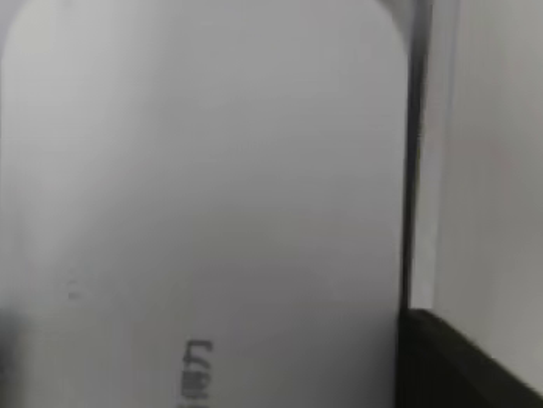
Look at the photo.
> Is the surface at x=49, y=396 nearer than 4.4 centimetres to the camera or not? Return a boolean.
false
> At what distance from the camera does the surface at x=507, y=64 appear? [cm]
15.3 centimetres
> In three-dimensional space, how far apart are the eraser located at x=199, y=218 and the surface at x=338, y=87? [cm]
2.7 centimetres
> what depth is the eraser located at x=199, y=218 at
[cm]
10.8 centimetres
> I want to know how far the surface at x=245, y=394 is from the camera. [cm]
10.9 centimetres
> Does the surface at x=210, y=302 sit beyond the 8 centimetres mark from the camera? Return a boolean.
true
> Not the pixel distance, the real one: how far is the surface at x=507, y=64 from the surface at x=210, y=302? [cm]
8.1 centimetres
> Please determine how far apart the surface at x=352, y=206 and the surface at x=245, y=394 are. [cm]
3.1 centimetres
